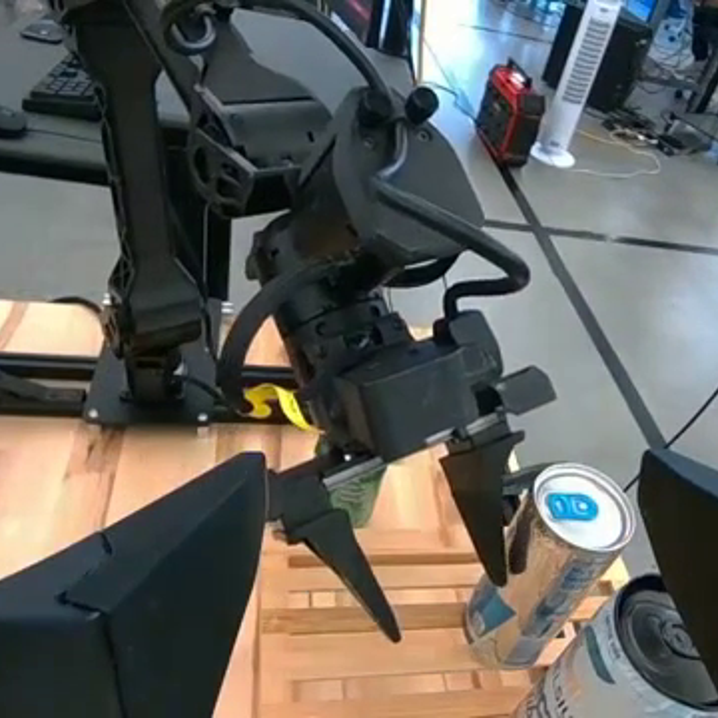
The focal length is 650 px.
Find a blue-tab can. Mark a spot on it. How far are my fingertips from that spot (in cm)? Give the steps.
Where the fingertips would meet: pixel (461, 472), depth ≈ 10.9 cm
Blue-tab can: pixel (565, 539), depth ≈ 30.4 cm
Ahead = object depth − fingertip depth = 30.4 − 10.9 = 19.5 cm
Right of the fingertips ≈ 6.8 cm
Down from the fingertips ≈ 6.5 cm
Straight-line distance = √(ahead² + right² + down²) = √(19.5² + 6.8² + 6.5²) = 21.7 cm
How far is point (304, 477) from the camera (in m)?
0.301
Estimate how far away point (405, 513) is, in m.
0.642
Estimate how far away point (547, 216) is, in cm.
318.7
